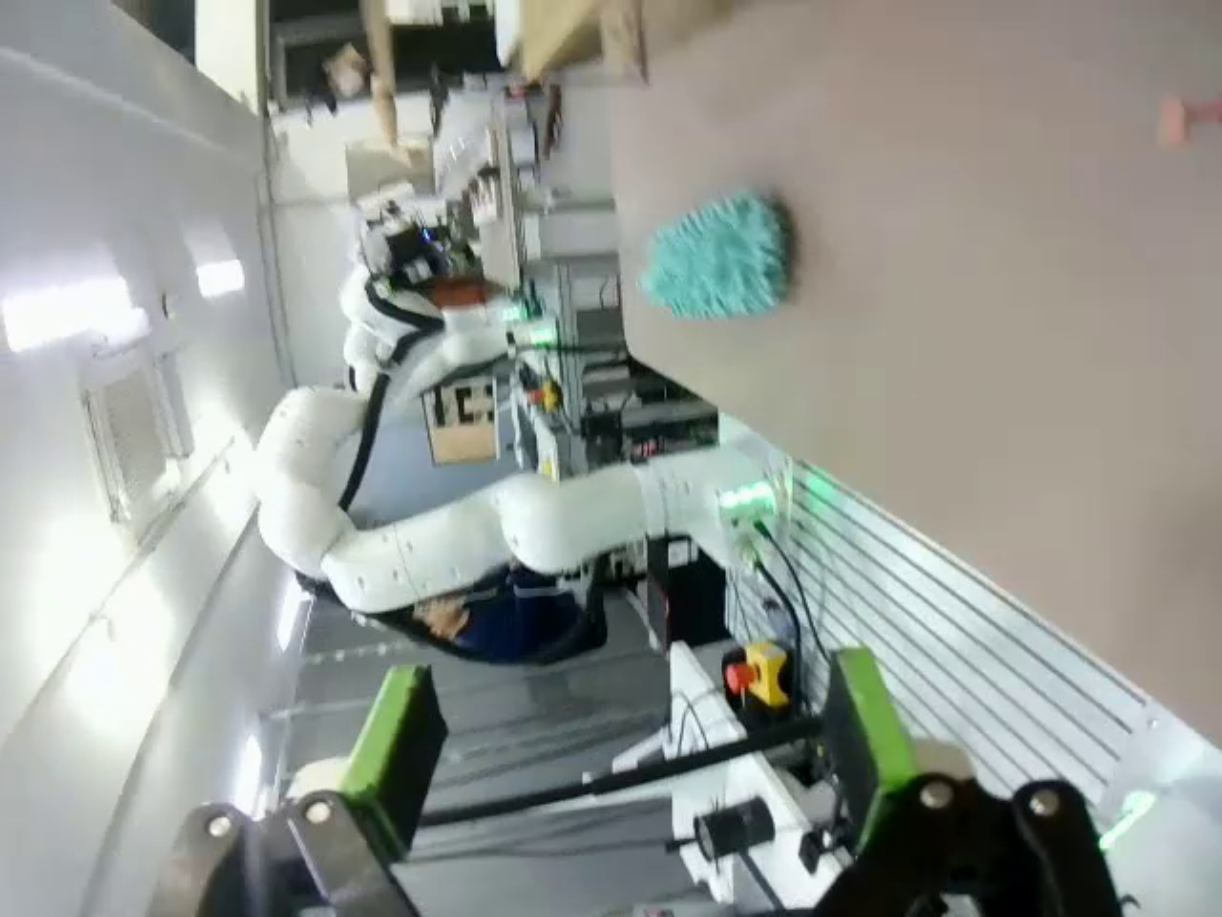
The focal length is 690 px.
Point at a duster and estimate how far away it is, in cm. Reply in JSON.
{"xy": [716, 255], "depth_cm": 64.0}
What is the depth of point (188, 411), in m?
2.978
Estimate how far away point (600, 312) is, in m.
2.623
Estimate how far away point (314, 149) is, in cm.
488.1
